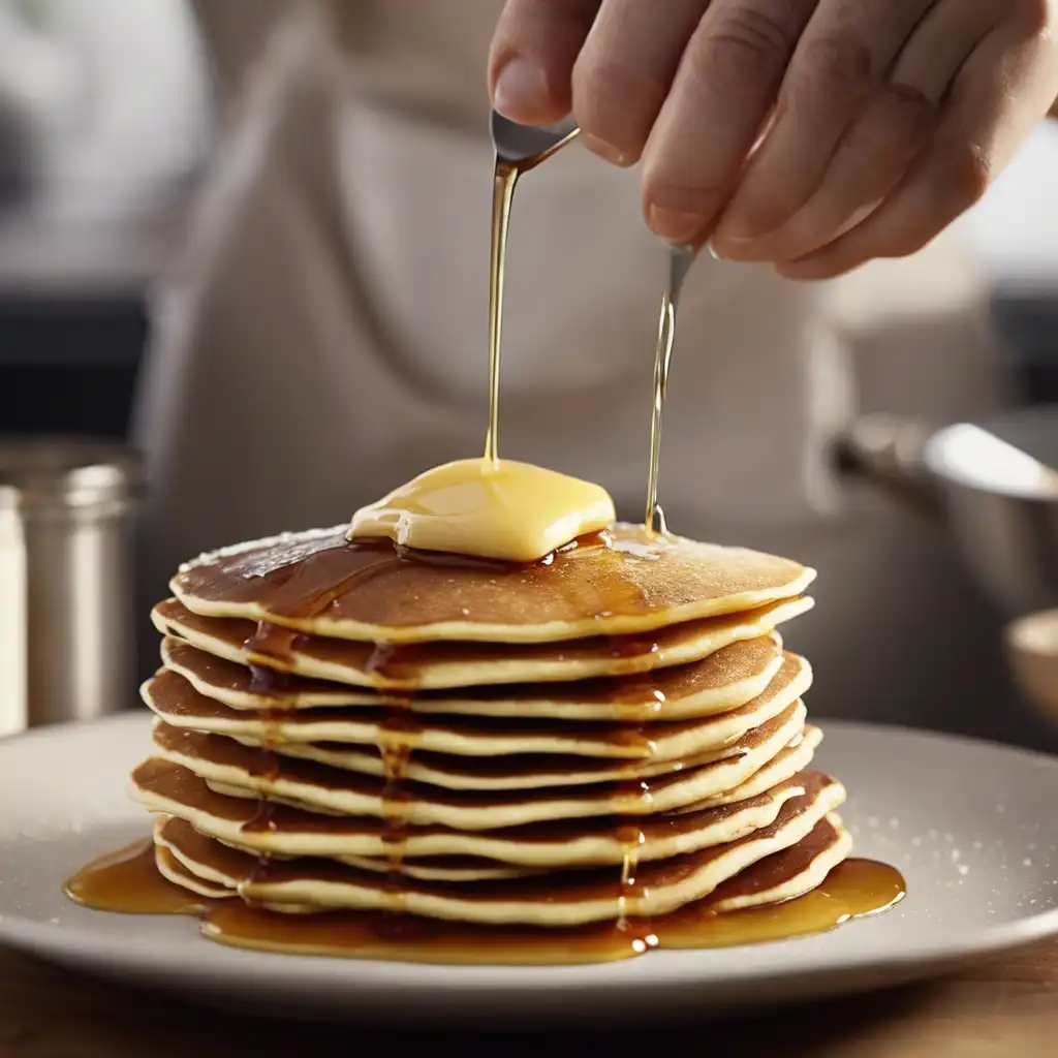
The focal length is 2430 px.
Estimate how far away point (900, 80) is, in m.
0.49
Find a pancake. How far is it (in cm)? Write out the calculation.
Location: (486, 738)
Edge pixels: (152, 733), (819, 738)
Size in the image = sqrt((819 - 152)^2 + (738 - 733)^2) = 667 px
Real size: about 12.0 cm
Distance from the camera = focal length * real size / size in the image = 2430 * 12.0 / 667 = 43.7 cm
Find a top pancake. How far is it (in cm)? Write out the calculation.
Location: (484, 587)
Edge pixels: (172, 587), (811, 577)
Size in the image = sqrt((811 - 172)^2 + (587 - 577)^2) = 639 px
Real size: about 11.8 cm
Distance from the camera = focal length * real size / size in the image = 2430 * 11.8 / 639 = 44.9 cm
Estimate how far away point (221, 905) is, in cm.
44.5
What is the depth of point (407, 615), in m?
0.43
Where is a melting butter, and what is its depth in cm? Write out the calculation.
Location: (488, 511)
Edge pixels: (352, 518), (613, 507)
Size in the image = sqrt((613 - 352)^2 + (518 - 507)^2) = 261 px
Real size: about 5.0 cm
Distance from the camera = focal length * real size / size in the image = 2430 * 5.0 / 261 = 46.6 cm
